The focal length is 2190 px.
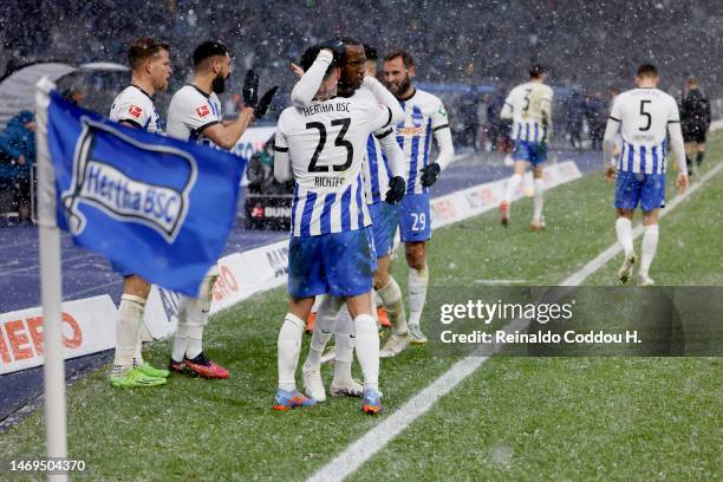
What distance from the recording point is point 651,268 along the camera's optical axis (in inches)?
926

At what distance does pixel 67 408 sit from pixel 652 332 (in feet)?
18.7

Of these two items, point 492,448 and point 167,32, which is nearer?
point 492,448

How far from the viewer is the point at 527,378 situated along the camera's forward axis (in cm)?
1408

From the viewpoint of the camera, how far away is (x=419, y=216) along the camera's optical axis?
642 inches

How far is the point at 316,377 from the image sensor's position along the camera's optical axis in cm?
1307

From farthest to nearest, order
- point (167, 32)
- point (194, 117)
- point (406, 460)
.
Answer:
point (167, 32) → point (194, 117) → point (406, 460)

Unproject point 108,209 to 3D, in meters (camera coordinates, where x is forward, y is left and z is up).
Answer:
(7.95, 0.92, 0.11)

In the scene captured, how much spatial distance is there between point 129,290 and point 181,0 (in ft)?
152

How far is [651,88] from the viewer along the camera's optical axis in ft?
70.2

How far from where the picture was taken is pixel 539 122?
3222 cm

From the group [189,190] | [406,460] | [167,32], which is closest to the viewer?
[189,190]

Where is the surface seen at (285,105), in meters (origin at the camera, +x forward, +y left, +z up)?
(56.00, 1.95, 3.46)

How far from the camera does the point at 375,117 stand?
12.4 m

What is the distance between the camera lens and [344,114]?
39.8ft

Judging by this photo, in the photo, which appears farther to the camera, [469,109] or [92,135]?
[469,109]

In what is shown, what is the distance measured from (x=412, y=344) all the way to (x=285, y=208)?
15.0 m

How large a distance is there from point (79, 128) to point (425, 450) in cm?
347

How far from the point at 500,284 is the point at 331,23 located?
154 feet

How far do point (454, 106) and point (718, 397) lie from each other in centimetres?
5331

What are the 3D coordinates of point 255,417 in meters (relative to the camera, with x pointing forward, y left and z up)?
(12.23, 0.59, -0.99)

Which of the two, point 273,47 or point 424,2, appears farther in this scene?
point 424,2

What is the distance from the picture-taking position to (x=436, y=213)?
33687mm
